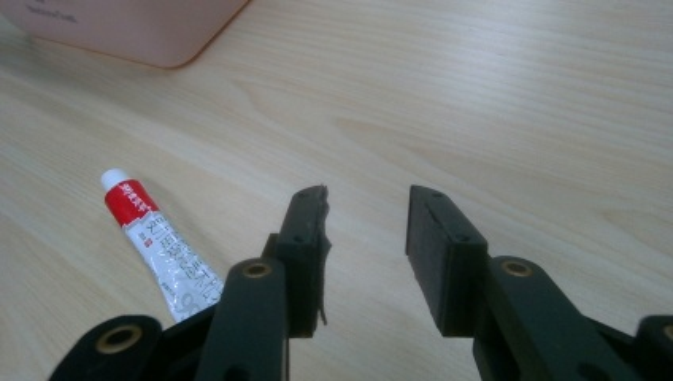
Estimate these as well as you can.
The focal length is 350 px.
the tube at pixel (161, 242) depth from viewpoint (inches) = 6.2
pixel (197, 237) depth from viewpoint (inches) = 6.9
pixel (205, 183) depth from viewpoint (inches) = 7.6
